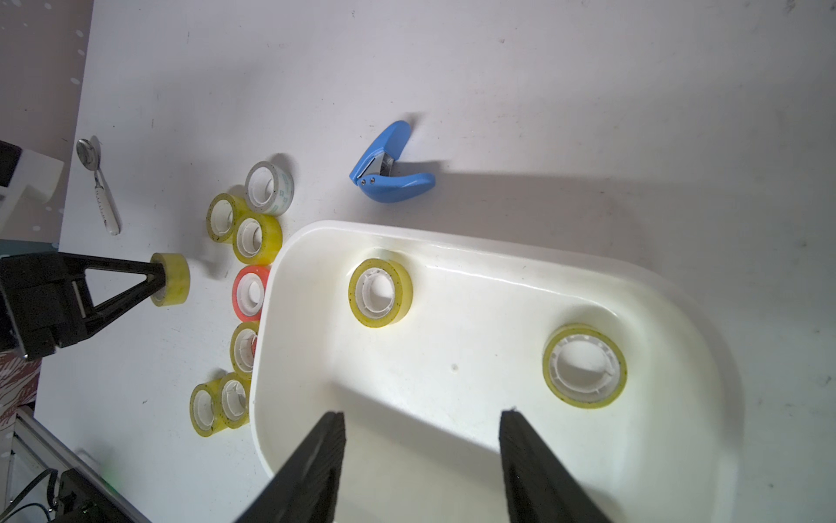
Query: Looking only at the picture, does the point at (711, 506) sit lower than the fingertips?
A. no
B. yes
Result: B
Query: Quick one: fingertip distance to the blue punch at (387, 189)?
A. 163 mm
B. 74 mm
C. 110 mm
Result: A
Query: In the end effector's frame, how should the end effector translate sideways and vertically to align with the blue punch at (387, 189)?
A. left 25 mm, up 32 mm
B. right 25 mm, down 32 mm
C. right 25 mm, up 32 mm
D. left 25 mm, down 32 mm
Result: A
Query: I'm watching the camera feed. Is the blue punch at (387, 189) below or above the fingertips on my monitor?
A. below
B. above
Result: B
